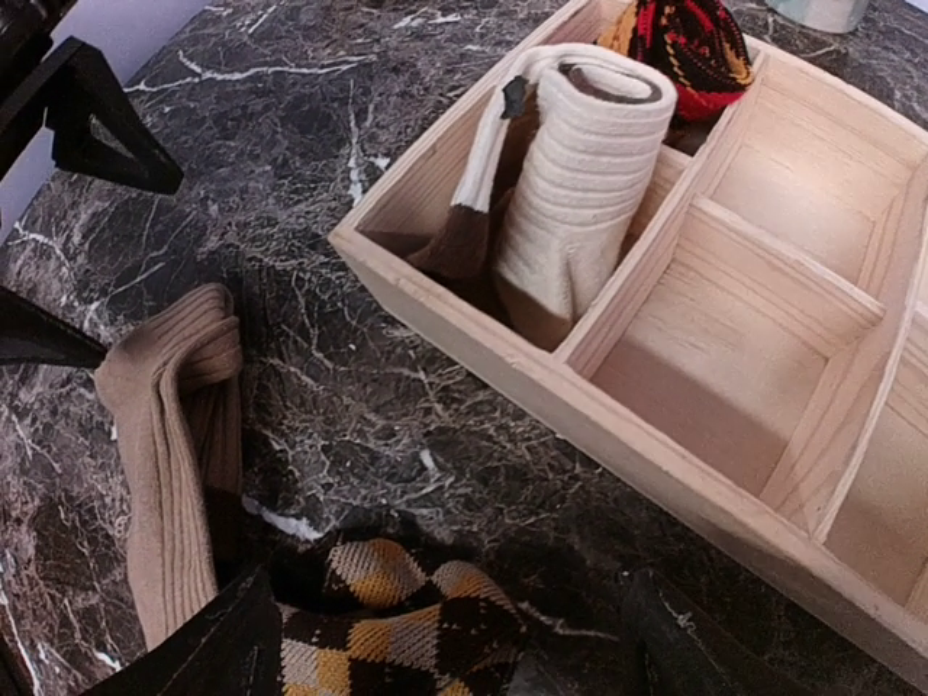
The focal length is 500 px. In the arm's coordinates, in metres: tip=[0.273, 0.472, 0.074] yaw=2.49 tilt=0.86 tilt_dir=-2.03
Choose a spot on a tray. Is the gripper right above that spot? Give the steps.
Tray: at (743, 376)
Spot straight below the gripper: (479, 588)
Gap right in the picture ≈ 0.090 m
Gap up in the picture ≈ 0.061 m
Picture right, in the arm's axes = (cos(yaw), sin(yaw)) = (cos(2.49), sin(2.49)) = (-0.795, 0.606)
Picture up, in the arm's axes = (-sin(yaw), cos(yaw)) = (-0.606, -0.795)
Move = gap right × picture right + gap up × picture up = 0.090 × (-0.795, 0.606) + 0.061 × (-0.606, -0.795) = (-0.109, 0.006) m
Target = tip + move = (0.273, 0.472) + (-0.109, 0.006) = (0.164, 0.478) m
Length of the move = √((-0.109)² + 0.006²) = 0.109 m
Lined up (within 0.02 m)? 0.109 ≥ 0.02, so no
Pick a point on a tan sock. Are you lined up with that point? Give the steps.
Tan sock: at (168, 380)
Spot straight below the gripper: (479, 588)
Gap right in the picture ≈ -0.116 m
Gap up in the picture ≈ 0.066 m
Picture right, in the arm's axes = (cos(yaw), sin(yaw)) = (cos(2.49), sin(2.49)) = (-0.795, 0.606)
Picture up, in the arm's axes = (-sin(yaw), cos(yaw)) = (-0.606, -0.795)
Move = gap right × picture right + gap up × picture up = -0.116 × (-0.795, 0.606) + 0.066 × (-0.606, -0.795) = (0.052, -0.123) m
Target = tip + move = (0.273, 0.472) + (0.052, -0.123) = (0.325, 0.349) m
Length of the move = √(0.052² + (-0.123)²) = 0.134 m
Lined up (within 0.02 m)? 0.134 ≥ 0.02, so no
